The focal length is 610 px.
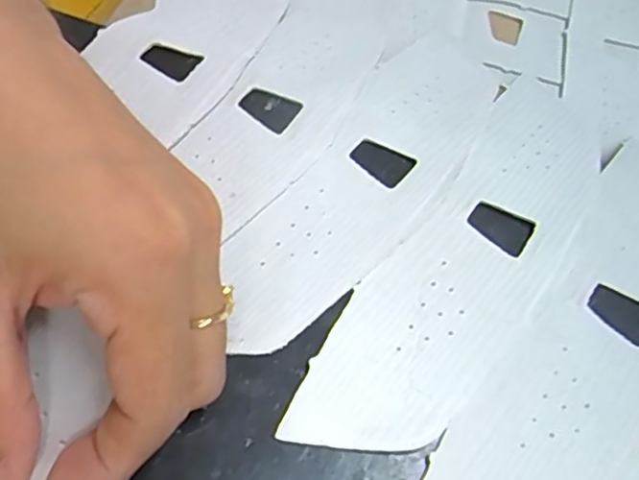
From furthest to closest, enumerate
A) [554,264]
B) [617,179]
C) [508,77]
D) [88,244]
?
1. [508,77]
2. [617,179]
3. [554,264]
4. [88,244]

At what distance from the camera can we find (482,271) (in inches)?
8.29

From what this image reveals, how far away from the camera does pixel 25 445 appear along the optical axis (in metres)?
0.149

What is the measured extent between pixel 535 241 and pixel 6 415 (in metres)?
0.173

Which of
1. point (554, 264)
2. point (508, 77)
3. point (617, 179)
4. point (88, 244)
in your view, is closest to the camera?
point (88, 244)

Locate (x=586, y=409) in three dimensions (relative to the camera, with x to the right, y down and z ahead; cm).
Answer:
(8.3, 5.3, 19.0)

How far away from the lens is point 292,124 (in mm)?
232

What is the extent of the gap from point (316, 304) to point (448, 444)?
58mm

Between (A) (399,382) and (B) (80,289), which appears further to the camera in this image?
(A) (399,382)

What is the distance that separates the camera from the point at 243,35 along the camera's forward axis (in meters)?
0.261

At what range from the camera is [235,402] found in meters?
0.181

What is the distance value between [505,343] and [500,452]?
0.035m

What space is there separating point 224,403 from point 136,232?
7.5cm

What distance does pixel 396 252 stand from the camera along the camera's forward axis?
21.0cm

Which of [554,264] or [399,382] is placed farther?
[554,264]

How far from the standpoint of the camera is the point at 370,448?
0.178 meters

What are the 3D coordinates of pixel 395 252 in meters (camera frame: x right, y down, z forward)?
(0.026, 0.004, 0.210)

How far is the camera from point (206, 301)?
15.3 centimetres

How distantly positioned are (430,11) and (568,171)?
11.5cm

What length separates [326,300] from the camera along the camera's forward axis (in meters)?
0.199

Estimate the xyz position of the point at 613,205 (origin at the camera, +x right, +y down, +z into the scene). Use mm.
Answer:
(112, -13, 233)

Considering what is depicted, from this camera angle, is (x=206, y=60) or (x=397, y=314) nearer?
(x=397, y=314)

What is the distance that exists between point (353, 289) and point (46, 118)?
0.109m
